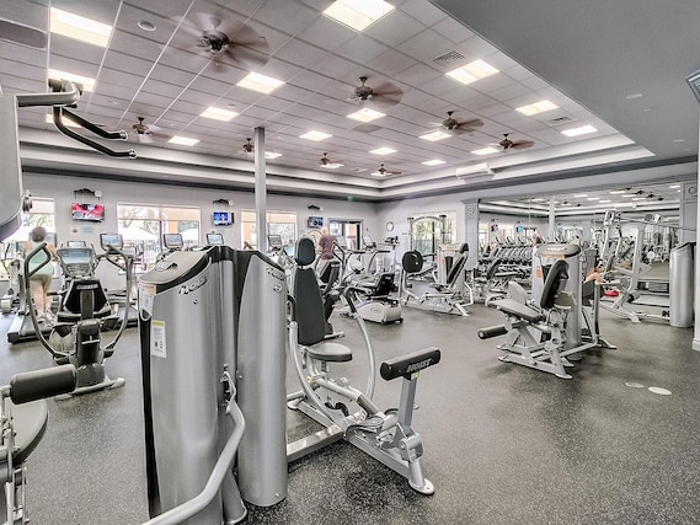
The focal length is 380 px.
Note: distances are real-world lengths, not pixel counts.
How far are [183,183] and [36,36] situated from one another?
6.30 m

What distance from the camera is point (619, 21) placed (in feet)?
10.5

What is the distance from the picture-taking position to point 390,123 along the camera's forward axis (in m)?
7.05

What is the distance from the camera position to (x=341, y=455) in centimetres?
233

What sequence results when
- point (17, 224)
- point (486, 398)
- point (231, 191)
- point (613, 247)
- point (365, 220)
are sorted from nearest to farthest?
point (17, 224) < point (486, 398) < point (613, 247) < point (231, 191) < point (365, 220)

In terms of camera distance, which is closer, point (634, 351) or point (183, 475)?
point (183, 475)

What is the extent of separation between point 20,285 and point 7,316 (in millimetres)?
939

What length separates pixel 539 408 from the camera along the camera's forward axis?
3004 mm

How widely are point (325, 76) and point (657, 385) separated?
16.5 feet

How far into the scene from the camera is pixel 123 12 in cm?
367

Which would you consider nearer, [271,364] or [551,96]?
[271,364]

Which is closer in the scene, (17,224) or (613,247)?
(17,224)

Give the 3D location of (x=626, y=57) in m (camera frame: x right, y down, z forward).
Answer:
(2.72, -2.02, 3.79)

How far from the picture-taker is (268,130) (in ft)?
24.2

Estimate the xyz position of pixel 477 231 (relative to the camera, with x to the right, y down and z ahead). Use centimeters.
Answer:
(399, -96, 1198)

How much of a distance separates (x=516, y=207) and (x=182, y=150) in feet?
48.4

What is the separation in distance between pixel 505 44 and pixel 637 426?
334 centimetres

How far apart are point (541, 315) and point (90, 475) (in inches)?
156

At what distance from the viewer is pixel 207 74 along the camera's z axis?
5.00 m

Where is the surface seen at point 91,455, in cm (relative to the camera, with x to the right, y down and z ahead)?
(-159, 119, 233)

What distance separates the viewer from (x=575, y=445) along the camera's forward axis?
245 cm

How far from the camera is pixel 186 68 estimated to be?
4823 mm

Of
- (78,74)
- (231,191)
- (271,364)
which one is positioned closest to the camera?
(271,364)
